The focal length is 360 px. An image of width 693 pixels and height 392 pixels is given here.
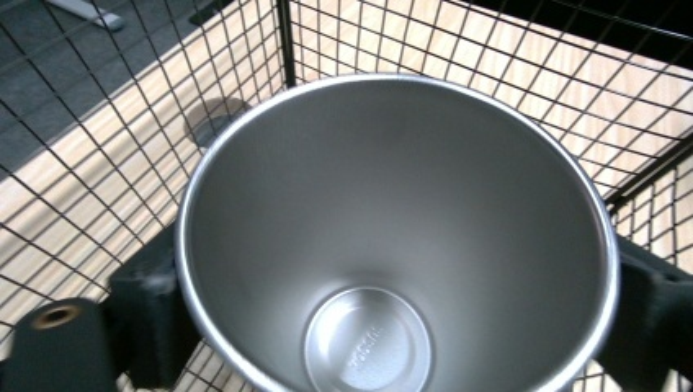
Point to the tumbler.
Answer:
(393, 237)

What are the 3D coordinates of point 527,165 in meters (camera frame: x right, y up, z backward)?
(0.038, 0.006, -0.075)

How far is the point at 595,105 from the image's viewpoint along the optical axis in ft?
0.91

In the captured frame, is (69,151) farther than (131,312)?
Yes

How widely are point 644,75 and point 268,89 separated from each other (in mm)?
316

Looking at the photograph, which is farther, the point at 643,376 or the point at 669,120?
the point at 669,120

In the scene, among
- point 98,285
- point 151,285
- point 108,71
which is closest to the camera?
point 151,285

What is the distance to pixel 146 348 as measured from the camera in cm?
6.6

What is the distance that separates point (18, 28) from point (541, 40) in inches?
72.86

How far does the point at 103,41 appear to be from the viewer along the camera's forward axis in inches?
52.45

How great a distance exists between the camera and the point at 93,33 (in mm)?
1356

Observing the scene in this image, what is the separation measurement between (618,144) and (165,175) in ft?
1.03

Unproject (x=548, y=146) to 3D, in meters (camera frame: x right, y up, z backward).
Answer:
(0.041, 0.010, -0.072)

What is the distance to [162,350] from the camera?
0.07 meters

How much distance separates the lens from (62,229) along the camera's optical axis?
19.8 cm

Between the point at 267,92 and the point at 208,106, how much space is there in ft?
0.15

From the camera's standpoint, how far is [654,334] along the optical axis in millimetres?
64

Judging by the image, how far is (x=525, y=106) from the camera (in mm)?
273
